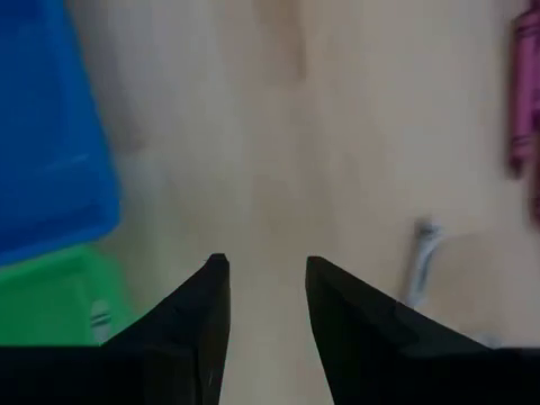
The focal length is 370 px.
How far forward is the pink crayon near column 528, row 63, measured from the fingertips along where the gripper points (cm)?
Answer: Around 12.2 cm.
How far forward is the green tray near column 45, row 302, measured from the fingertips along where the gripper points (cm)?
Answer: Around 7.5 cm.
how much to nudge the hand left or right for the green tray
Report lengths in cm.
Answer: Left by 11.8 cm.
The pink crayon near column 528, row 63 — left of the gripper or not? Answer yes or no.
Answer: No.
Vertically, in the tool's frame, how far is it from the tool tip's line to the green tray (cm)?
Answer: Down by 6.7 cm.
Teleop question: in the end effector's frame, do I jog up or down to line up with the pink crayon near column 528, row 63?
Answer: Up.
